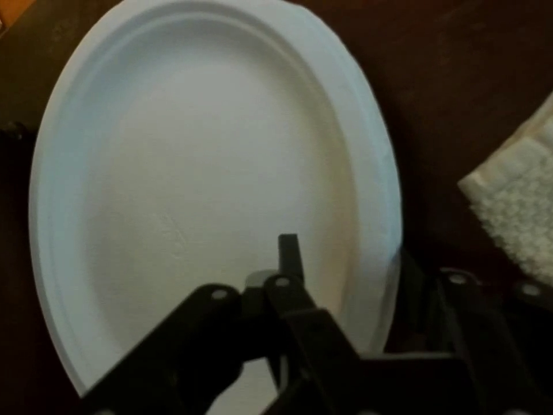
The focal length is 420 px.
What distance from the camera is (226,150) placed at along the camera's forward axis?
0.671 feet

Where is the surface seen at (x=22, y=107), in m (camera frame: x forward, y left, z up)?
(0.336, 0.204, 0.080)

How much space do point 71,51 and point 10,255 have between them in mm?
148

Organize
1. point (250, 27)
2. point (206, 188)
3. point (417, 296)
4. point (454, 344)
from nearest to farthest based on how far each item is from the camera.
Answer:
point (454, 344), point (417, 296), point (250, 27), point (206, 188)

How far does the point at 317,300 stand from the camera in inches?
7.08

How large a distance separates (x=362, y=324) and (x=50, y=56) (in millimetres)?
296

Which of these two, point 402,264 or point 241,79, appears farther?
point 241,79

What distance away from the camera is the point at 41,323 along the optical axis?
0.29 metres

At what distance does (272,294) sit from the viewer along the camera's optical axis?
121 mm

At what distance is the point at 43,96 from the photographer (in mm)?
319

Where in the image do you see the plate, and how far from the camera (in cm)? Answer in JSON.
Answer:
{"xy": [209, 173], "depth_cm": 21.0}

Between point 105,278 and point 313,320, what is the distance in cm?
19.4

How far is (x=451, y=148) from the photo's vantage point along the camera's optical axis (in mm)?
165

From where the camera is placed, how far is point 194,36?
0.20 m

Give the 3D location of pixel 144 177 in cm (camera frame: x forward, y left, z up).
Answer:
(23.4, 7.3, 1.7)

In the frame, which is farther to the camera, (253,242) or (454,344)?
(253,242)

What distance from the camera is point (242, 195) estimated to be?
201mm

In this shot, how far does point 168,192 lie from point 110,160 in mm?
49
